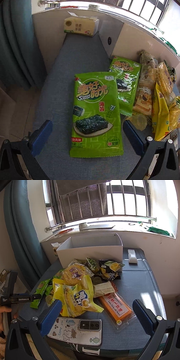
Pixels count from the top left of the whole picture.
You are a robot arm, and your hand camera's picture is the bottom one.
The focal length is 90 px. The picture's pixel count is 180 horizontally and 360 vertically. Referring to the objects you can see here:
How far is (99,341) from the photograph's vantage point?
0.15m

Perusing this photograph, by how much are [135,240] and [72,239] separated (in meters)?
0.42

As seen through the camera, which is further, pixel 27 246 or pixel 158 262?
pixel 27 246

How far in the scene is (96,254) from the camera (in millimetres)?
336

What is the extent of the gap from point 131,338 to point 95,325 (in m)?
0.10

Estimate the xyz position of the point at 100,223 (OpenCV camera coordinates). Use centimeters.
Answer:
(10.7, -50.6, 83.6)

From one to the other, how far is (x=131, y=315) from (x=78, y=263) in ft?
0.80

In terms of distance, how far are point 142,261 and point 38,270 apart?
873 mm

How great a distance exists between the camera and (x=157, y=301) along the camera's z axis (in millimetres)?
203

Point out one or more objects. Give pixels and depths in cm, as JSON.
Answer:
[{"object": "orange cake pack", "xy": [116, 307], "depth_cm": 21.7}, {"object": "white remote", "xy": [132, 256], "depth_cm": 39.1}, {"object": "green packets", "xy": [40, 291], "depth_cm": 30.9}, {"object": "yellow snack bag", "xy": [76, 299], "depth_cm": 19.9}, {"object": "phone", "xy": [77, 329], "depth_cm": 18.6}, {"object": "white box", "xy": [90, 249], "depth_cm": 32.7}]

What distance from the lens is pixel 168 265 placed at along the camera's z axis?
19.55 inches

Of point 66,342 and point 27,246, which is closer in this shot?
point 66,342

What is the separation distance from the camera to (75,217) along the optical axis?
0.91 m

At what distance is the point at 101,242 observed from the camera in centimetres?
49.6

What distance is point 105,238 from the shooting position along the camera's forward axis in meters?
0.47

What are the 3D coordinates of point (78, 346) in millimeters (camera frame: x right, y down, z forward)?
(-34, 194, 153)

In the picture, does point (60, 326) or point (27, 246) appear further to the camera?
point (27, 246)

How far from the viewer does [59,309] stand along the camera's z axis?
99 millimetres
